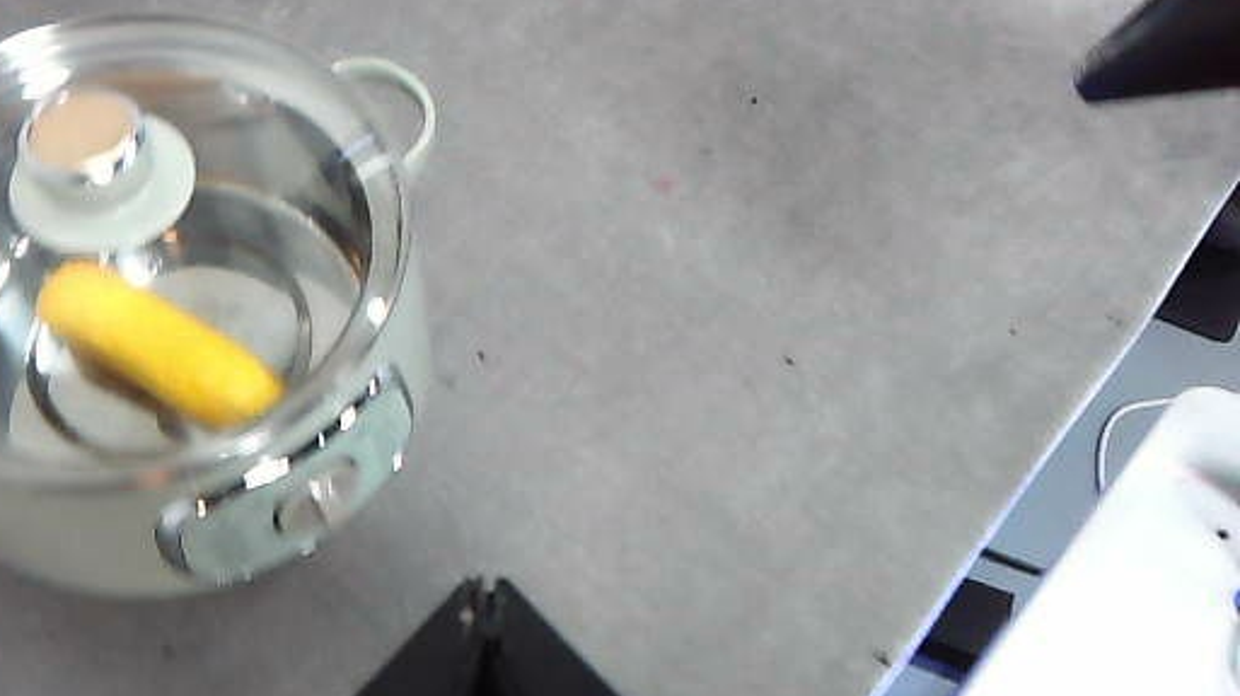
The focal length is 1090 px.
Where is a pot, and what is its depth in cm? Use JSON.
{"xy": [56, 528], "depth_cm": 43.5}
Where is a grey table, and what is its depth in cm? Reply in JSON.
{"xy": [779, 298], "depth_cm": 61.4}
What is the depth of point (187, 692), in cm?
50.6
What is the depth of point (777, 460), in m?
0.567
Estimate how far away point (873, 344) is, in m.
0.601
